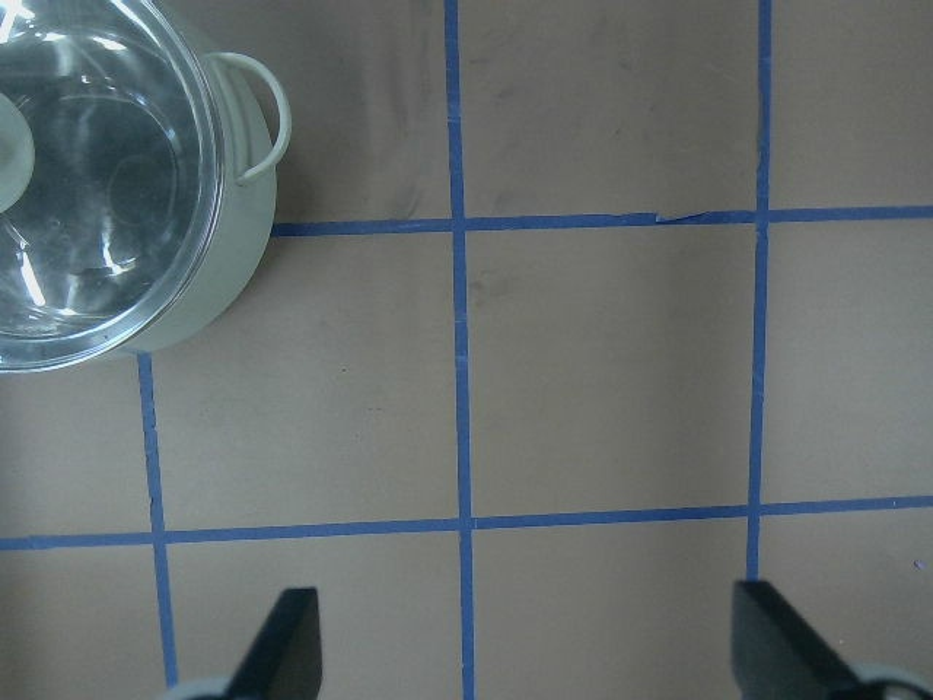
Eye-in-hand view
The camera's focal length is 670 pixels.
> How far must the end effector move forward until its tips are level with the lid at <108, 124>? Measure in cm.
~31 cm.
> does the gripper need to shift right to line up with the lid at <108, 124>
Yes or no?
No.
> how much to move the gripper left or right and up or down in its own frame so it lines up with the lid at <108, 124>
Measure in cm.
Left 26 cm, up 18 cm.
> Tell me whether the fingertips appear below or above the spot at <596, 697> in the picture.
Above.
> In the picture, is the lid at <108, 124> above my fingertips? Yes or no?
Yes.
